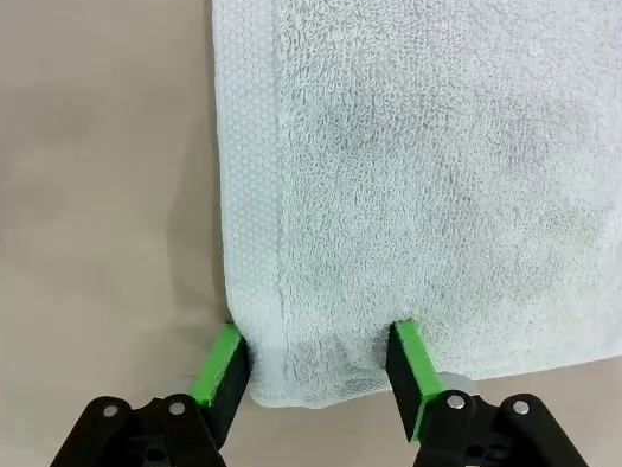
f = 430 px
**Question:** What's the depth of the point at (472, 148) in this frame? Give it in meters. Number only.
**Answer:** 0.125

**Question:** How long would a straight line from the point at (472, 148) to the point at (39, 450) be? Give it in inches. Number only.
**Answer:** 9.7

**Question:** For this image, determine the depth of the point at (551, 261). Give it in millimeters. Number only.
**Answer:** 143

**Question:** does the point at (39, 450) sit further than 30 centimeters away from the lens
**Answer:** no

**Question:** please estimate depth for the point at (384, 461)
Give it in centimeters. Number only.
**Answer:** 18.3

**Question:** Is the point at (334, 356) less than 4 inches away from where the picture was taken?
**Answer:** no

